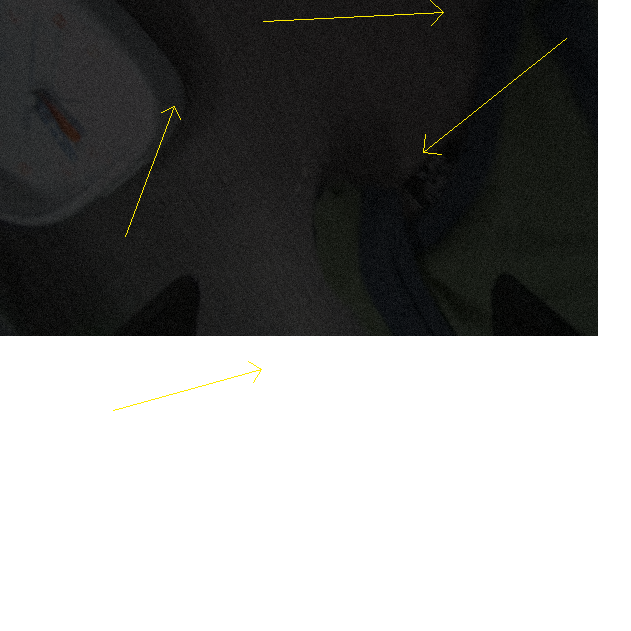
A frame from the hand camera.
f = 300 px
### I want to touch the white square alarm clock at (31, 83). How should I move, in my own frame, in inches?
I'd say 5.0 inches to the left, 1.7 inches up and 2.5 inches forward.

